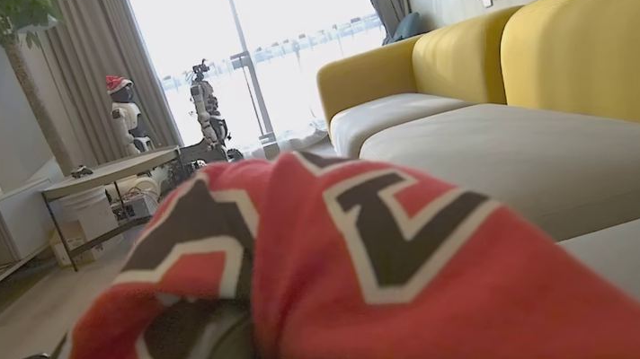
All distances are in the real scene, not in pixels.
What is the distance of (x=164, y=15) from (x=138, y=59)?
46.7 centimetres

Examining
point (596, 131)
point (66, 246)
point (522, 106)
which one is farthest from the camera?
point (66, 246)

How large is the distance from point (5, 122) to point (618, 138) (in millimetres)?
3164

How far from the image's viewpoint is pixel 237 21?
3.77 m

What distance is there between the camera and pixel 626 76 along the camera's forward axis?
1048mm

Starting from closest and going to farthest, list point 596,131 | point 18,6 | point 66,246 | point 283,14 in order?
1. point 596,131
2. point 66,246
3. point 18,6
4. point 283,14

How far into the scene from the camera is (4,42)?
262.9cm

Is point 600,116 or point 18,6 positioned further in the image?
point 18,6

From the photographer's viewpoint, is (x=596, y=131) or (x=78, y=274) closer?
(x=596, y=131)

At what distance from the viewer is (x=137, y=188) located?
9.647ft

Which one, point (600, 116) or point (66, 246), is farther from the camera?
point (66, 246)

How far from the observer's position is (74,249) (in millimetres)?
2183

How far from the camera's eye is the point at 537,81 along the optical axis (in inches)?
56.30

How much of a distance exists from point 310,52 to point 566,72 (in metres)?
2.82

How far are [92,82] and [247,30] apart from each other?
137.4 centimetres

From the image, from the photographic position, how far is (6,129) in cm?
267.3

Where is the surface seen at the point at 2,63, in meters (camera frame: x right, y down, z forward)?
(-2.177, -0.796, 2.817)

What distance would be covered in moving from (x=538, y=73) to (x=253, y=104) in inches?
109.15

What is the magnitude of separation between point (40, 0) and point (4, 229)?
5.344 feet

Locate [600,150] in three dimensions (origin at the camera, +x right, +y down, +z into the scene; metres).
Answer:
(0.515, -0.054, 0.868)

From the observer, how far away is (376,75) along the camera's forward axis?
9.383 ft

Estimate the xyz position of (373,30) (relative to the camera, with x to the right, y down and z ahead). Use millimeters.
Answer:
(454, -1285, 3875)

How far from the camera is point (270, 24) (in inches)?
149.90
